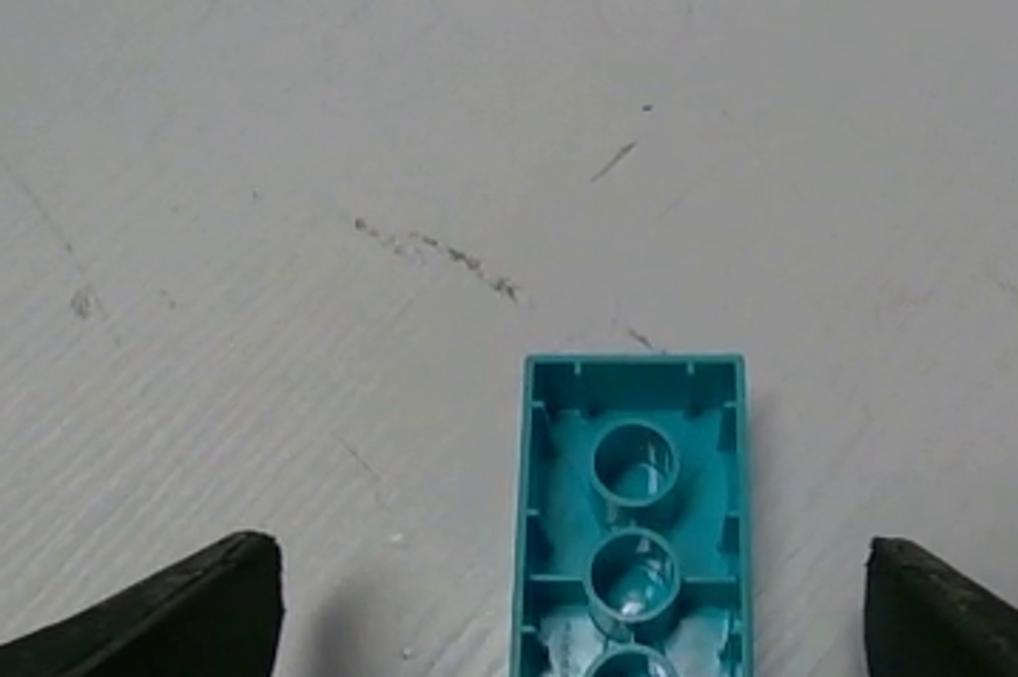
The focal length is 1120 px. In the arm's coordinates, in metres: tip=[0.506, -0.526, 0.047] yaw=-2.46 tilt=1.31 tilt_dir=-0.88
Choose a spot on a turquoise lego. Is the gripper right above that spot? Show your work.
Turquoise lego: pixel (632, 655)
Going straight down, the gripper lands at: (569, 572)
Offset right in the image: about 0.009 m
Offset up in the image: about -0.013 m
Image right, in the arm's axes = (cos(yaw), sin(yaw)) = (cos(-2.46), sin(-2.46)) = (-0.777, -0.630)
Image up, in the arm's axes = (-sin(yaw), cos(yaw)) = (0.630, -0.777)
Move = offset right * image right + offset up * image up = 0.009 * (-0.777, -0.630) + (-0.013) * (0.630, -0.777) = (-0.015, 0.004) m
Target = tip + move = (0.506, -0.526) + (-0.015, 0.004) = (0.491, -0.522) m
Length of the move = sqrt((-0.015)^2 + 0.004^2) = 0.016 m
Lined up (within 0.02 m)? 0.016 < 0.02, so yes
